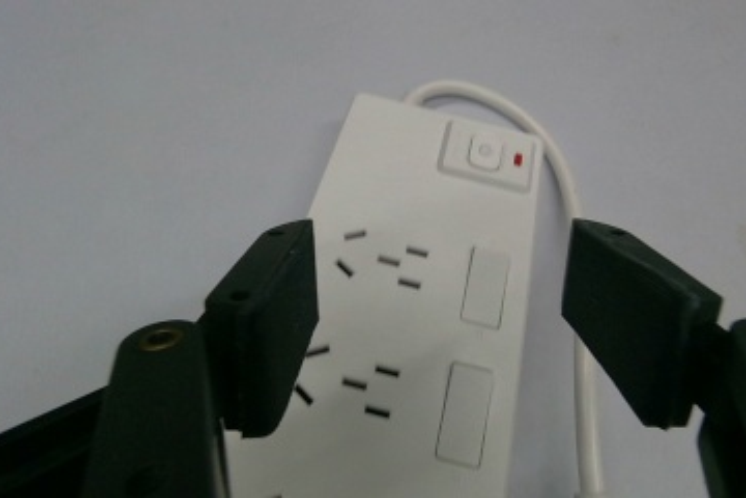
Input: For someone facing the lens head-on, which arm, right or left, would have to reach across their body to touch the switch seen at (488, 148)?
[a] right
[b] left
Output: [a]
Input: If the image were rotated by two quarter turns, would the switch sit on the right or left?
[a] left
[b] right
Output: [a]
